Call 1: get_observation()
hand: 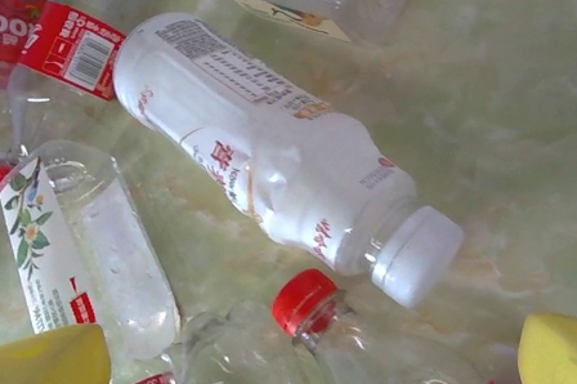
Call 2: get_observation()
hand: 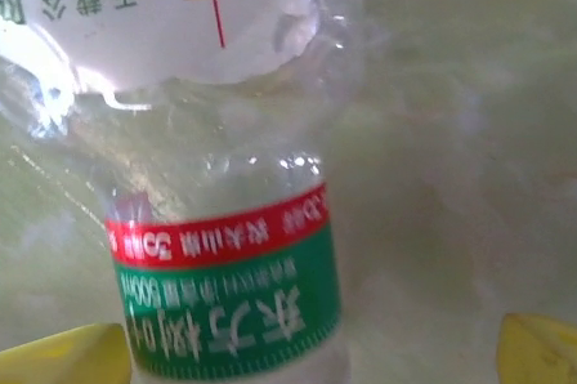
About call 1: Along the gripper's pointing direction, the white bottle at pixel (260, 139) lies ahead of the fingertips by 131 mm.
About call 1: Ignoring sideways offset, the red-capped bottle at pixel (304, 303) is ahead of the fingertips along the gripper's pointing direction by 97 mm.
